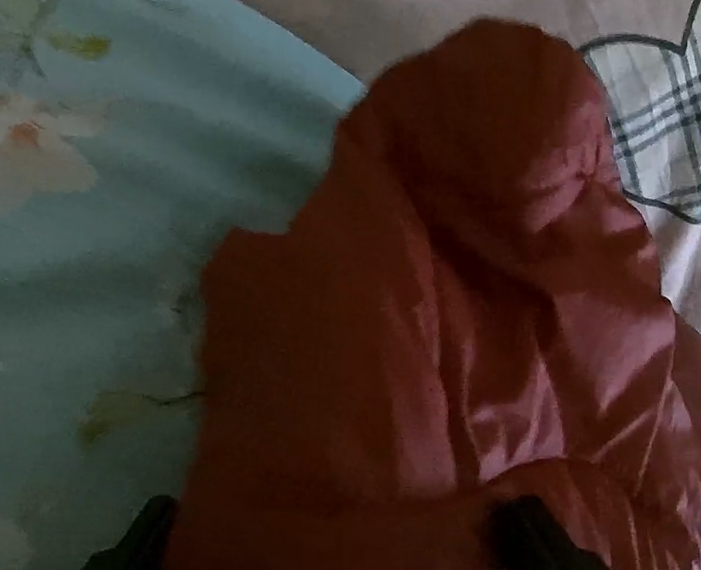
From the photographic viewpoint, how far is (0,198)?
125 mm

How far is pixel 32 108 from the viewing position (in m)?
0.140

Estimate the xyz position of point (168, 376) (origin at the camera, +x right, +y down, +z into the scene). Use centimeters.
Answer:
(-6.2, 3.0, 15.2)

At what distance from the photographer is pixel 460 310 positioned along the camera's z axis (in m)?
0.127

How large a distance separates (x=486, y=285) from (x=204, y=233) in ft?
0.347

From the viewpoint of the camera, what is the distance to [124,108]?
166 millimetres

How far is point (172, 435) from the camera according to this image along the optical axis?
14.3 cm

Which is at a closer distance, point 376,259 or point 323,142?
point 376,259

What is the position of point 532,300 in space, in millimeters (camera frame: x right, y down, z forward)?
(52, 3, 132)

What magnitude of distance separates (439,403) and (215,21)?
206mm

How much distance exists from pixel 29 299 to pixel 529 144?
0.156m

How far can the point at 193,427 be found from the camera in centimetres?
15.0

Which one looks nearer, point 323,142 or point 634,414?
point 634,414

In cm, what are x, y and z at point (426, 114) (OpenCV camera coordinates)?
(2.3, -5.3, 14.0)

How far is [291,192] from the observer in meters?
0.207

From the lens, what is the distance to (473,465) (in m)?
0.106

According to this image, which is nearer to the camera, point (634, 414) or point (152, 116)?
point (634, 414)

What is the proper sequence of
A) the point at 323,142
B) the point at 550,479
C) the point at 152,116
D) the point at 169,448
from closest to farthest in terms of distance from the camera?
the point at 550,479 → the point at 169,448 → the point at 152,116 → the point at 323,142

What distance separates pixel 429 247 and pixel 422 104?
4.8 centimetres

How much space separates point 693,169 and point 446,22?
196 millimetres

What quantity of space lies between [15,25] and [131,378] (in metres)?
0.159

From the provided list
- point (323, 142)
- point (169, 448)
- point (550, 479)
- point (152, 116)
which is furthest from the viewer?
point (323, 142)

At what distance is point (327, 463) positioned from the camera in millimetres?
91
